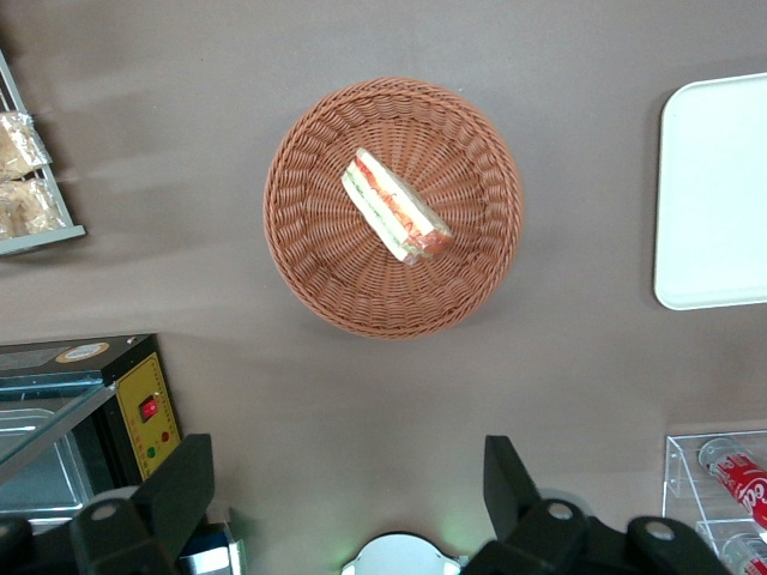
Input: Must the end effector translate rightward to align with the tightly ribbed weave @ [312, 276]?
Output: No
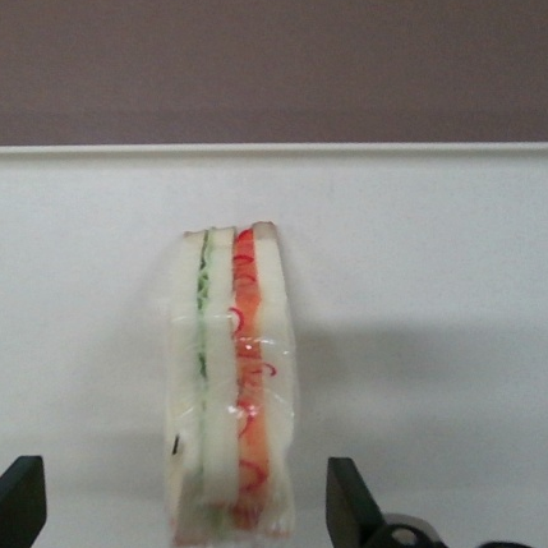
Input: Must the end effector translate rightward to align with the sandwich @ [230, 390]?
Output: Yes
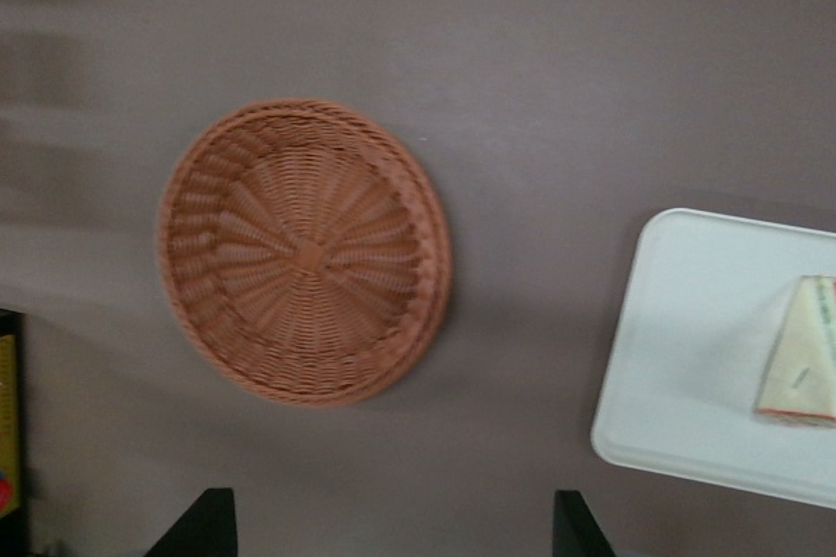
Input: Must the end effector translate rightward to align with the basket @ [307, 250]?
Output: No
